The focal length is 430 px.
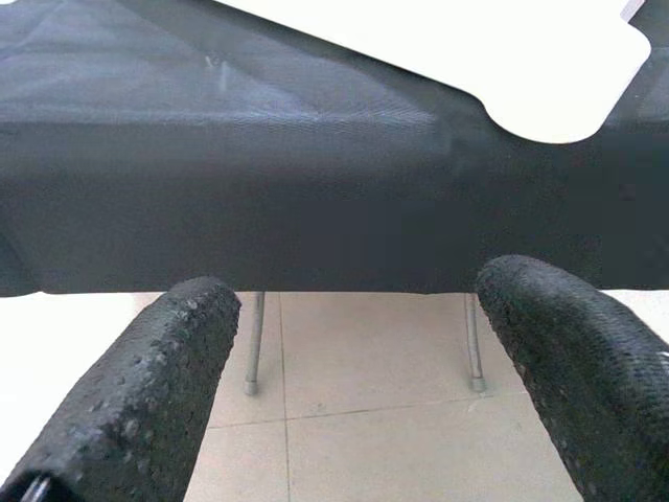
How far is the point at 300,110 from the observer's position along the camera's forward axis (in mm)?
245

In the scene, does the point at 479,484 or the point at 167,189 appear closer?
the point at 167,189

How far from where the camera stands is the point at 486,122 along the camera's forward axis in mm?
239

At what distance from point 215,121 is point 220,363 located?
0.183 m

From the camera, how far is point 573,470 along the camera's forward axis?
71mm

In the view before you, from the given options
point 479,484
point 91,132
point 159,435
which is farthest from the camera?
point 479,484

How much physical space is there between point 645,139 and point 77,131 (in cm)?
31.5

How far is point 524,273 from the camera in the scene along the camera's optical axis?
0.090 metres

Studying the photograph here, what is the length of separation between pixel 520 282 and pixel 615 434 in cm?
3.4

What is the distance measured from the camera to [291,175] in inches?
9.58

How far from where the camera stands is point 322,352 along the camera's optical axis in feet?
2.885

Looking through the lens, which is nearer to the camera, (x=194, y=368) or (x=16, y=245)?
(x=194, y=368)

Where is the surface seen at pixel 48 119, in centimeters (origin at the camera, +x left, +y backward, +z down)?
(16.0, -23.3, -7.0)

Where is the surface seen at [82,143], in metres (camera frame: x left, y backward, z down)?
(0.143, -0.235, -0.057)

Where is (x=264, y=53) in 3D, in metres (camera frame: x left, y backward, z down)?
(0.048, -0.276, -0.126)

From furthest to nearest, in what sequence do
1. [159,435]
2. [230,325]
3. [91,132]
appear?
[91,132] > [230,325] > [159,435]

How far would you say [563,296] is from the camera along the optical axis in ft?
0.254

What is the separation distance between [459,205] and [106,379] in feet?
0.757

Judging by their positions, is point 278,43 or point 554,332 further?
point 278,43

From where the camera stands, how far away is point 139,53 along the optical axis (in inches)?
10.68

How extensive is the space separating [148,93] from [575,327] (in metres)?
0.255

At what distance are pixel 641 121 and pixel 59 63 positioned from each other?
341 millimetres

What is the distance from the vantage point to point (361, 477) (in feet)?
2.464
